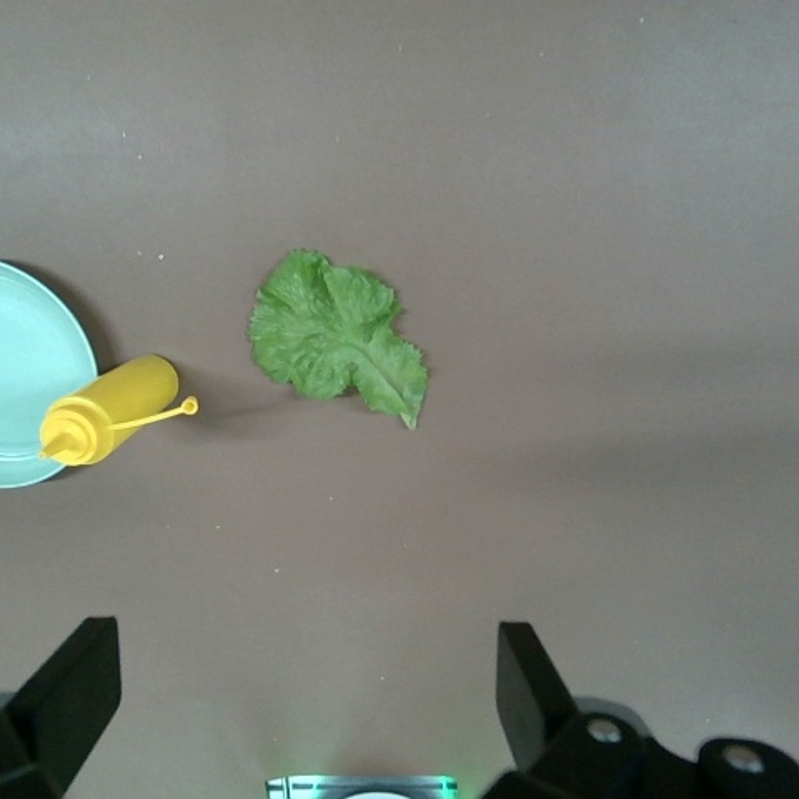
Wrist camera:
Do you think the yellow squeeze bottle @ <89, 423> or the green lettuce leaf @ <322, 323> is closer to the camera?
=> yellow squeeze bottle
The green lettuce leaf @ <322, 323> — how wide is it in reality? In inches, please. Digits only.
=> 6
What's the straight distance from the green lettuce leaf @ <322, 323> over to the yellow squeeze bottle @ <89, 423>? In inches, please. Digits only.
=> 8
